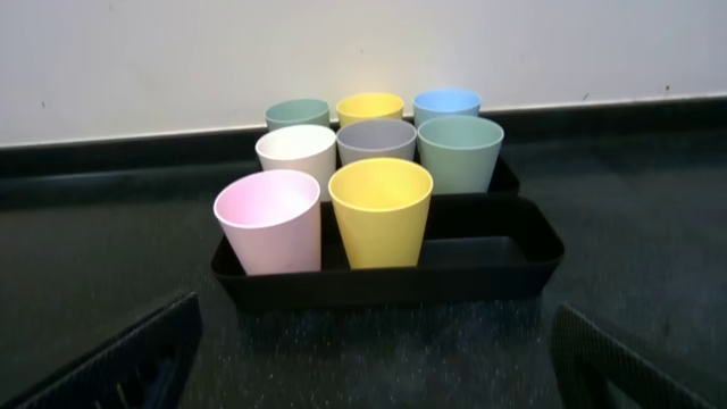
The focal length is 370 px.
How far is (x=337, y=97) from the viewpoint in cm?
46.3

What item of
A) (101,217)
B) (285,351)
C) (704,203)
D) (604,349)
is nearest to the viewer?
(604,349)

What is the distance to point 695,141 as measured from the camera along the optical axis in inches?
18.15

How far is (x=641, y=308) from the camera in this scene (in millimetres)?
265

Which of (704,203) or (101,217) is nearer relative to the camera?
(704,203)

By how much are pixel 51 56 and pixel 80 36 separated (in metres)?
0.049

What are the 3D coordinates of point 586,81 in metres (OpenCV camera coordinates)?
(0.285, -0.153, 0.450)

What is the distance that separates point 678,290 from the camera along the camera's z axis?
276 millimetres

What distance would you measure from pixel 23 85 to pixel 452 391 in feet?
1.985

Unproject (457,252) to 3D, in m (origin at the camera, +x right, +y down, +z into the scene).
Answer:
(0.089, 0.041, 0.323)

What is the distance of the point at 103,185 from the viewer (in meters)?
0.488

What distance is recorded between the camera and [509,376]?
22.9 centimetres

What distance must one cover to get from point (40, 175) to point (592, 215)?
27.70 inches

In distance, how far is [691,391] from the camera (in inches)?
2.43

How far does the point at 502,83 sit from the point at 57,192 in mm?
593

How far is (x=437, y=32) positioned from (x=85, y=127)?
18.78 inches

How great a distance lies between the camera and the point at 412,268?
0.254 meters

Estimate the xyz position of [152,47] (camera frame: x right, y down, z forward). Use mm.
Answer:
(-246, -192, 443)

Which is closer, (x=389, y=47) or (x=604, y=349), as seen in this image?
(x=604, y=349)

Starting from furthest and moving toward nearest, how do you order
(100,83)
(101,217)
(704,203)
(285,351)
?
(100,83) → (101,217) → (704,203) → (285,351)

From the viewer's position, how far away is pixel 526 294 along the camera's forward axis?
0.272 meters

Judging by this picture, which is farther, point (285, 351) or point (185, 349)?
point (285, 351)
